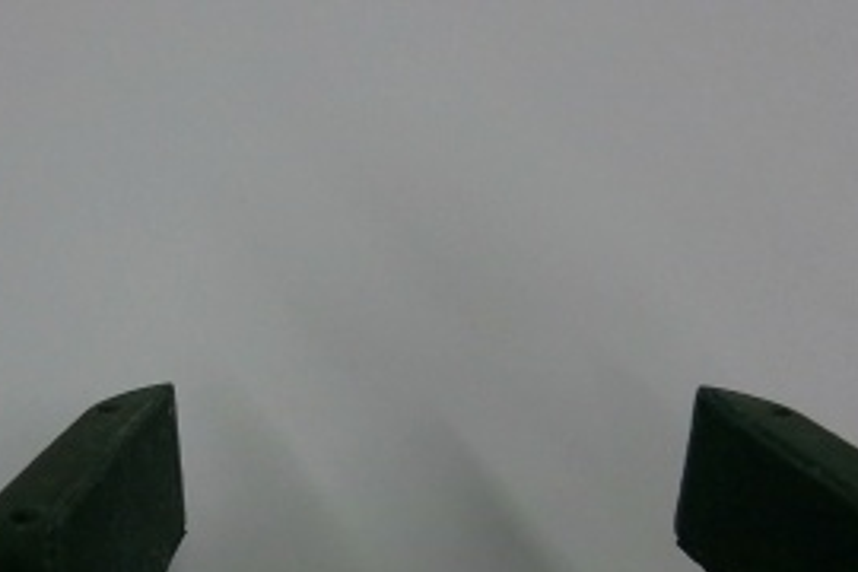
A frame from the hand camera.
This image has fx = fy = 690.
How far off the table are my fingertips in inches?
Roughly 0.6 inches
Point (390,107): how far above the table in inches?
Roughly 0.0 inches
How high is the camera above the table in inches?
Roughly 4.5 inches
